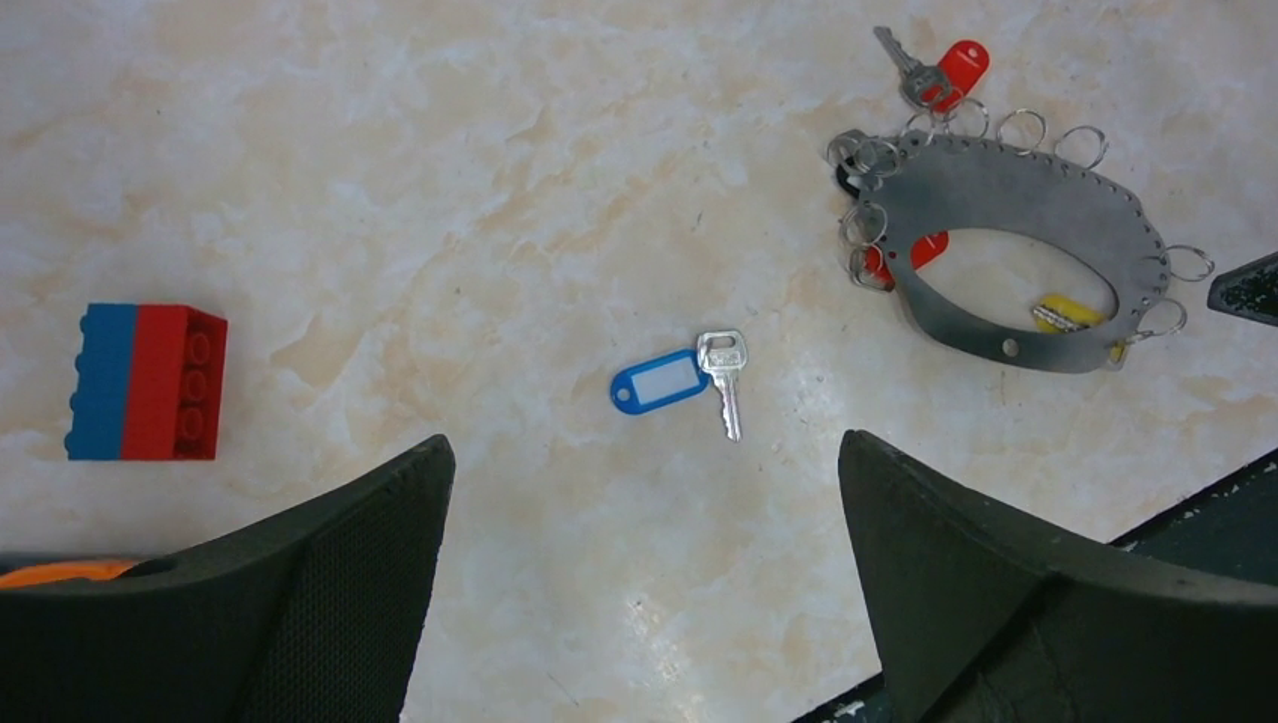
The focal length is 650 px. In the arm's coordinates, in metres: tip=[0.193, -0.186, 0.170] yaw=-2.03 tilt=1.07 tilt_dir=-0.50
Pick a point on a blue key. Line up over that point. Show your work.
Blue key: pixel (663, 380)
Going straight down, the gripper lands at: (618, 469)
Offset right in the picture ≈ 0.020 m
Offset up in the picture ≈ 0.041 m
Picture right, in the arm's axes = (cos(yaw), sin(yaw)) = (cos(-2.03), sin(-2.03)) = (-0.443, -0.896)
Picture up, in the arm's axes = (-sin(yaw), cos(yaw)) = (0.896, -0.443)
Move = offset right × picture right + offset up × picture up = 0.020 × (-0.443, -0.896) + 0.041 × (0.896, -0.443) = (0.028, -0.036) m
New position = tip + move = (0.193, -0.186) + (0.028, -0.036) = (0.221, -0.222) m
Length of the move = √(0.028² + (-0.036)²) = 0.046 m
Lined up already (within 0.02 m)? 0.046 ≥ 0.02, so no
